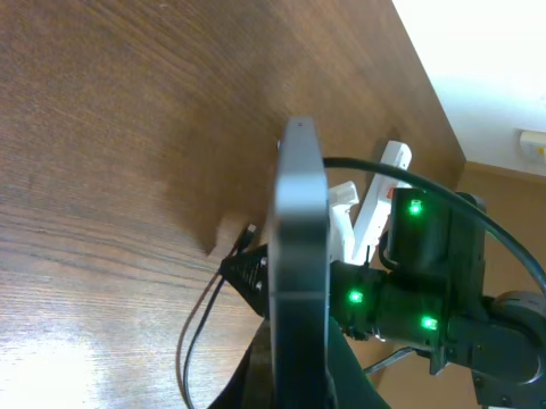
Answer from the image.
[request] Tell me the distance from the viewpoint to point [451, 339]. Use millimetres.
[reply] Somewhere near 238 mm.
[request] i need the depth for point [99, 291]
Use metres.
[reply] Point [99, 291] sits about 0.302 m away.
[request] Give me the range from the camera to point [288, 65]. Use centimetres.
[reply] It's 37.8 cm away.
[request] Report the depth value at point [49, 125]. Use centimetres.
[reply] Approximately 24.7 cm.
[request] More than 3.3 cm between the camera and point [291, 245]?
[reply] Yes.
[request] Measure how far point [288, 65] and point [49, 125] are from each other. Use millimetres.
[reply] Close to 226 mm.
